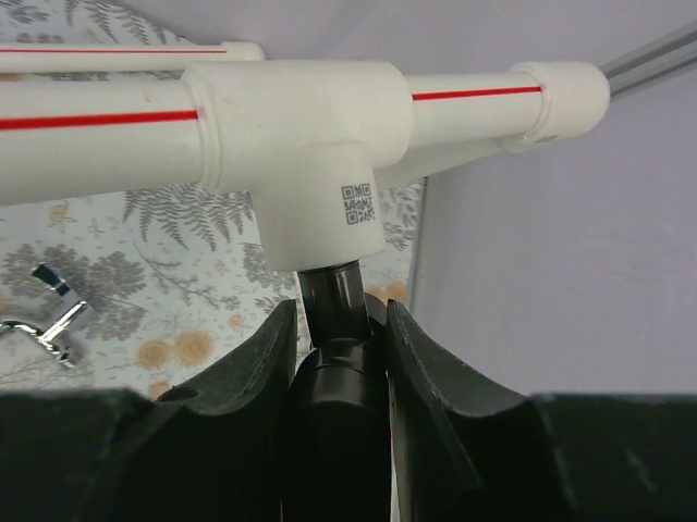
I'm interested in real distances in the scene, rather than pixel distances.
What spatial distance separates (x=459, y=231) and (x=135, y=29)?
0.48 metres

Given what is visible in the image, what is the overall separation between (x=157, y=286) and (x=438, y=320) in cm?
38.9

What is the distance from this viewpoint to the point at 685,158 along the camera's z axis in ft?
1.30

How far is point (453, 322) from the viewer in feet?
2.00

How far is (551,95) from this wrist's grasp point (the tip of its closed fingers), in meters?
0.12

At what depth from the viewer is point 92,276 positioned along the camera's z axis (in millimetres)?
422

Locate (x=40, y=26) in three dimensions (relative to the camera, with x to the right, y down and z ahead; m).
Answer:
(-0.301, -0.232, 0.416)

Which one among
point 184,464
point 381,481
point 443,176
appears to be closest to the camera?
point 184,464

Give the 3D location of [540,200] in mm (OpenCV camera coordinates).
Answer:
(239, -76, 523)

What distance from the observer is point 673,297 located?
15.06 inches

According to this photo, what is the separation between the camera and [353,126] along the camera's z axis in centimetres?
11.5

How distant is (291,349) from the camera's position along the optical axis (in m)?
0.13

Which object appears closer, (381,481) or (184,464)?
(184,464)

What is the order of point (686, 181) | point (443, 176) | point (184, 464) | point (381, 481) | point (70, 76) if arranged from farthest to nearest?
point (443, 176), point (70, 76), point (686, 181), point (381, 481), point (184, 464)

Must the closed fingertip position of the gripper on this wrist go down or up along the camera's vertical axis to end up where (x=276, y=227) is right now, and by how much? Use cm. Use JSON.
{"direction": "up", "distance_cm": 2.7}

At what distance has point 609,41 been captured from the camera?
416 mm

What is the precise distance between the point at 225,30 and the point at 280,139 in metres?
0.46

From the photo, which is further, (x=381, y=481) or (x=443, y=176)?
(x=443, y=176)

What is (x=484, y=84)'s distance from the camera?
0.502ft

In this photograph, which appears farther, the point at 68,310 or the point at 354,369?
the point at 68,310

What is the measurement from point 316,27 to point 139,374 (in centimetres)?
41.3

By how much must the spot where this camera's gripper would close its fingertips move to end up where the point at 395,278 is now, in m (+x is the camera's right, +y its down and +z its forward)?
(0.072, 0.006, 0.455)

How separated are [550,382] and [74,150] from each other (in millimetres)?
497

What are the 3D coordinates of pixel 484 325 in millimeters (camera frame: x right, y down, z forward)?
(180, 83, 559)

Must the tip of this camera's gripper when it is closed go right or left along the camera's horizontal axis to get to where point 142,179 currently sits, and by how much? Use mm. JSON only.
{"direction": "left", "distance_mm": 45}

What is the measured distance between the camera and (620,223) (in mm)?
436

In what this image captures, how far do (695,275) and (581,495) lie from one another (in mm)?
443
